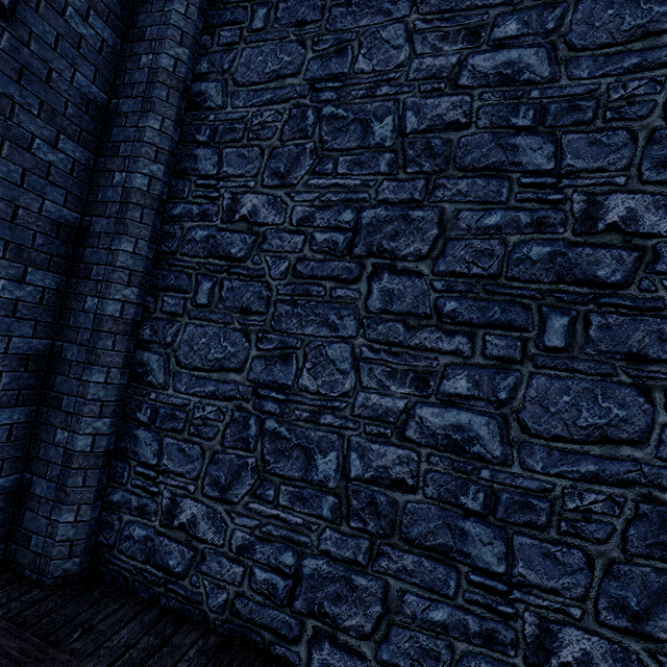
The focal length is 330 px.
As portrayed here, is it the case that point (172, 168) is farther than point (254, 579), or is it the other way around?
point (172, 168)

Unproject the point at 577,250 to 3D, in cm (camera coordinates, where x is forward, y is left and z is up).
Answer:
(283, -207, 70)

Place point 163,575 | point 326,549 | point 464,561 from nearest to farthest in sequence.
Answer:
1. point 464,561
2. point 326,549
3. point 163,575

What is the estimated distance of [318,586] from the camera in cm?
307

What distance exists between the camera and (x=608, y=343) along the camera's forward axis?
269 cm

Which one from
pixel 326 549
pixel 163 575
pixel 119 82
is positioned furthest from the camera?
pixel 119 82

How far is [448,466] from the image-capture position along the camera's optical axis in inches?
114

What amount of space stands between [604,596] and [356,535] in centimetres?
190

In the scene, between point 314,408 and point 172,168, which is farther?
point 172,168

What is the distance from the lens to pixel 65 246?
151 inches

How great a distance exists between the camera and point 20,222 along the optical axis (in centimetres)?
340

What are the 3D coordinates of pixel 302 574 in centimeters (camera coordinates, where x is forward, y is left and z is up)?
(312, 29, -226)

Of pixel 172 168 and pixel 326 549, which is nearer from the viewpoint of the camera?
pixel 326 549

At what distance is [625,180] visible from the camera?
9.17 ft

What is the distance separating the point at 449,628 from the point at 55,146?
6026mm

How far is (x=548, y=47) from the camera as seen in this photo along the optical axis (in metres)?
3.10

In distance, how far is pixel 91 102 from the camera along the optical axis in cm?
389

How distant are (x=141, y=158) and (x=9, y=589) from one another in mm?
4741

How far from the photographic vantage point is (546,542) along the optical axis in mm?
2641

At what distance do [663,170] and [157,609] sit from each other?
617 centimetres

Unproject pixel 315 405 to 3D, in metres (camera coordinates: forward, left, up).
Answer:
(3.29, 0.18, -0.71)

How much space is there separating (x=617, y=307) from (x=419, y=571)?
9.00 feet

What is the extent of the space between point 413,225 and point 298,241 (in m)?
1.19
